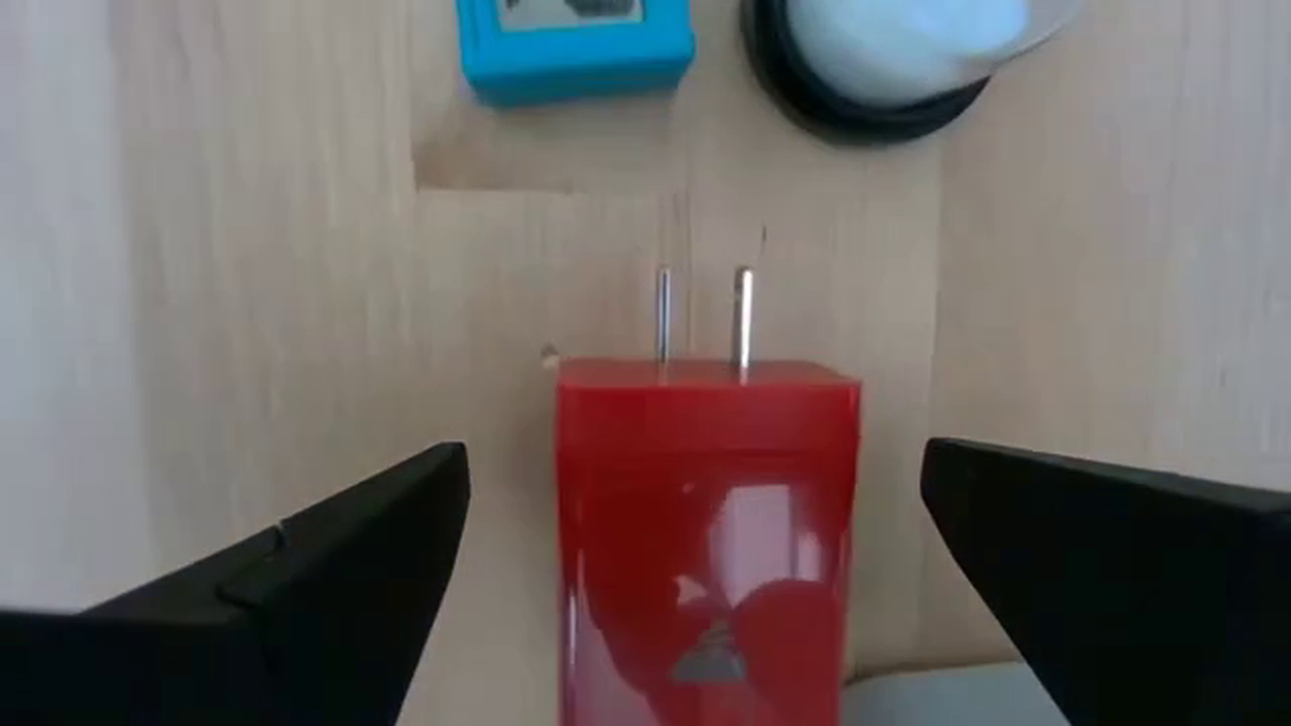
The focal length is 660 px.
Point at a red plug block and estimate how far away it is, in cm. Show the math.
Location: (707, 535)
Edge pixels: (559, 497), (852, 497)
Apparent size = 852 - 559 = 293 px
Physical size ≈ 4.3 cm
Distance from the camera = focal length · physical size / apparent size = 660 · 4.3 / 293 = 9.7 cm
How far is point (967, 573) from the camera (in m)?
0.097
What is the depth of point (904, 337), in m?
0.123
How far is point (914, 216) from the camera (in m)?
0.121
